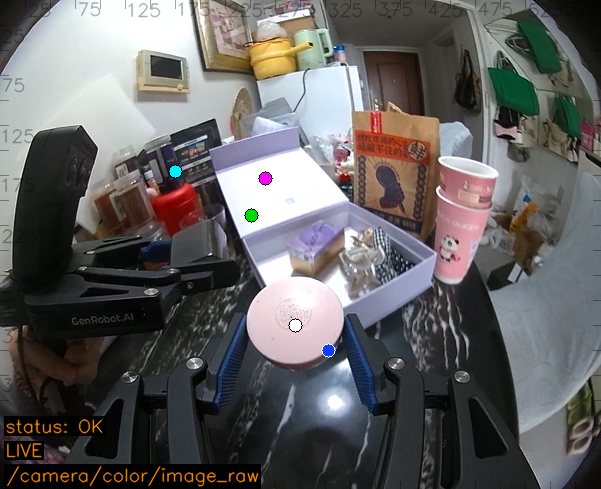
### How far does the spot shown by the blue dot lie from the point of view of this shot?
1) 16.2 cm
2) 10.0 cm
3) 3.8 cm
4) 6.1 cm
2

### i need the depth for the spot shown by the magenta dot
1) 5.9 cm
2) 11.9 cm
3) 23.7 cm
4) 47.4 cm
4

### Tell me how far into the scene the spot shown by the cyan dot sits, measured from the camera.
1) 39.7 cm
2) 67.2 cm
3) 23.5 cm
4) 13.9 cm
1

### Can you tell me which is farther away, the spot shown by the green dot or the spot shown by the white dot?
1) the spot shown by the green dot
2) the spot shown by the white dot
1

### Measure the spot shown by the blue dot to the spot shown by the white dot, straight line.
2.0 cm

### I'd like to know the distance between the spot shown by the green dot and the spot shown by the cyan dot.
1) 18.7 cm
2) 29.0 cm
1

